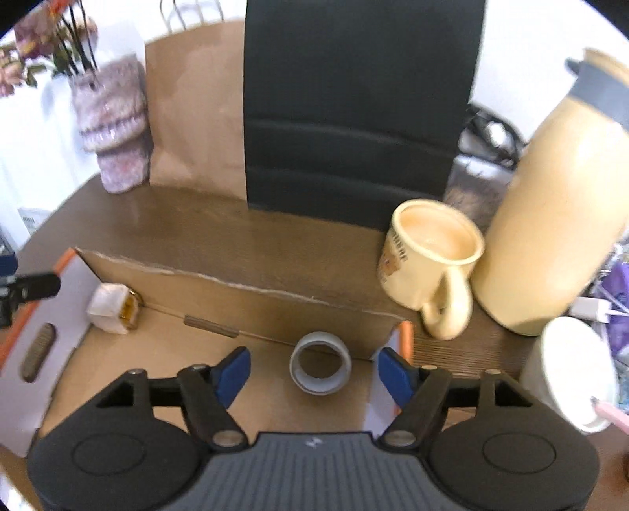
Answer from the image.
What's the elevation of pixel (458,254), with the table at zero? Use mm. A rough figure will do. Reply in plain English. Its height is 54 mm.
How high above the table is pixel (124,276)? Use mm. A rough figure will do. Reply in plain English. It's 37 mm up.
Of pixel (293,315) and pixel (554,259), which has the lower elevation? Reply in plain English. Pixel (293,315) is lower.
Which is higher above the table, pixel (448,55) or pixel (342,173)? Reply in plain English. It's pixel (448,55).
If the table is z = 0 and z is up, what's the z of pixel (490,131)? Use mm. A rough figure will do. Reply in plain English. It's 161 mm up.
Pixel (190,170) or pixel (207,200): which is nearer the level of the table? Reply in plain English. It's pixel (207,200).
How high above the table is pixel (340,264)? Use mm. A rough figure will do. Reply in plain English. It's 0 mm up.
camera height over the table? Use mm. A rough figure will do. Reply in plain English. The camera is at 232 mm.
